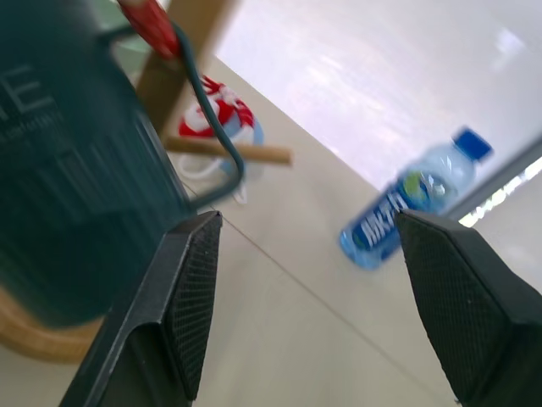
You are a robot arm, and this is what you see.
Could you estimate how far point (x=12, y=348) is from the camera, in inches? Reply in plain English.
The range from the camera to point (x=12, y=348) is 7.4 inches.
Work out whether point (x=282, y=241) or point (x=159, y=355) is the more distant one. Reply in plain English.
Of point (x=282, y=241) and point (x=159, y=355), the one sitting further away is point (x=282, y=241).
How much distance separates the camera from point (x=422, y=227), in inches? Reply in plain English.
The distance between the lens and point (x=422, y=227) is 3.3 inches.
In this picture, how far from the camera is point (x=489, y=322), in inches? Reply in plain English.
Point (x=489, y=322) has a depth from the camera of 2.4 inches.
